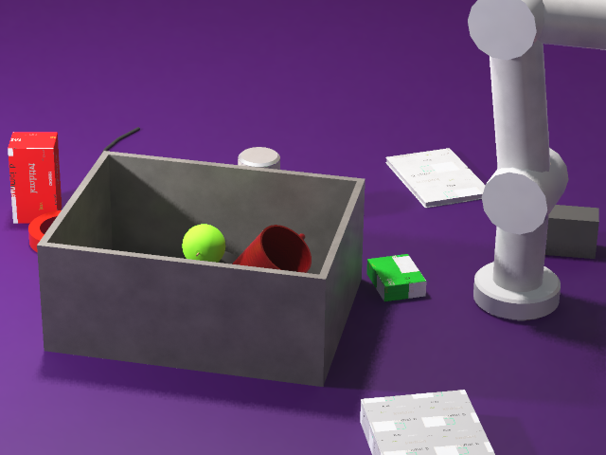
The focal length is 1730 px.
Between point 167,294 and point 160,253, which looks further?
point 160,253

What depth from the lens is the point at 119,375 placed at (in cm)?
237.2

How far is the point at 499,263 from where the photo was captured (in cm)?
251.5

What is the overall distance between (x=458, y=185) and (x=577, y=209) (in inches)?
10.06

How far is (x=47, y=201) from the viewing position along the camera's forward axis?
273.4cm

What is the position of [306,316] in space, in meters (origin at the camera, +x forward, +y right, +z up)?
(2.308, 0.004, -0.118)

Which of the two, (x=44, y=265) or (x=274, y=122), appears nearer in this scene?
(x=44, y=265)

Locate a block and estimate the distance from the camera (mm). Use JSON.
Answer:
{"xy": [573, 231], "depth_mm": 2662}

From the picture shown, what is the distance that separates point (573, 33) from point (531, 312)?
1.374ft

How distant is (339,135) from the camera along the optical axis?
3057 millimetres

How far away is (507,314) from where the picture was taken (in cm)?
251.0

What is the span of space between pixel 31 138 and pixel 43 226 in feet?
0.455

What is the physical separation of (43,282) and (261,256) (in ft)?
1.002

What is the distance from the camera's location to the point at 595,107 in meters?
3.177

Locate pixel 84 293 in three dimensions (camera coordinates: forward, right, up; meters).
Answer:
(2.365, -0.299, -0.090)

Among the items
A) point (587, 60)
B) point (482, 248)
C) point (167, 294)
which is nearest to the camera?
point (167, 294)

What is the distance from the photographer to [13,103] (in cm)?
315.3

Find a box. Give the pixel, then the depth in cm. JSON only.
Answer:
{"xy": [34, 174], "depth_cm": 271.1}

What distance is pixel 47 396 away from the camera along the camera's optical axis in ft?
7.629
